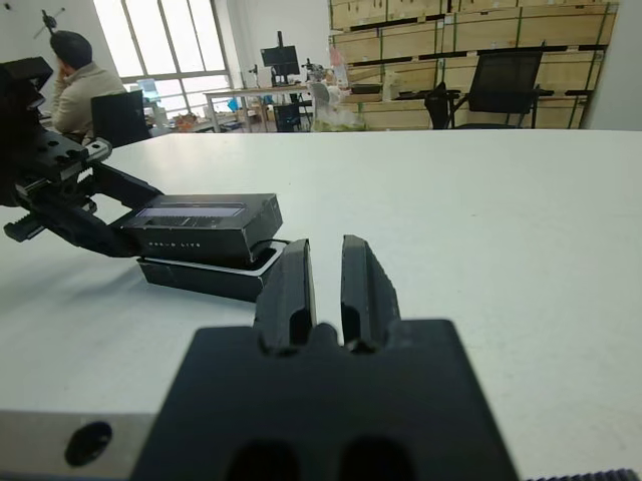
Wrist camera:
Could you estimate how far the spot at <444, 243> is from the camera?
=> The camera is 23.7 centimeters from the spot at <444, 243>.
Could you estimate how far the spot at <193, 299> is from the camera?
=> The camera is 20.2 centimeters from the spot at <193, 299>.
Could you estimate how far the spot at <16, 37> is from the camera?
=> The camera is 228.0 centimeters from the spot at <16, 37>.
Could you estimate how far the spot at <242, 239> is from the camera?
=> The camera is 18.8 centimeters from the spot at <242, 239>.
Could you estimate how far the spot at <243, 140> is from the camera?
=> The camera is 73.7 centimeters from the spot at <243, 140>.
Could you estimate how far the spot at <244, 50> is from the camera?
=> The camera is 391.4 centimeters from the spot at <244, 50>.
